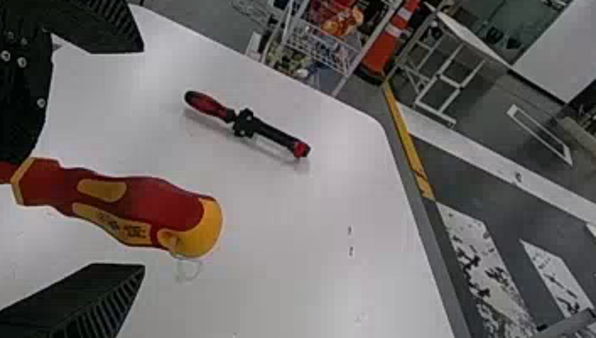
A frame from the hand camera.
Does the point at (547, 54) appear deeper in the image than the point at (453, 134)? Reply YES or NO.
YES
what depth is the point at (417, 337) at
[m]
0.44 m
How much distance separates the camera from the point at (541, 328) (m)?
1.93 m
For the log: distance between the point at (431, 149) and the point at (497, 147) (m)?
1.36 m
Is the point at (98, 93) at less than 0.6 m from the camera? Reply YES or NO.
YES
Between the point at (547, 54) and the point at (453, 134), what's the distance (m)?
4.24 m
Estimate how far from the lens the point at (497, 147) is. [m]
3.88 m
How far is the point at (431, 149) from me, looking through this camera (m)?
2.95 m
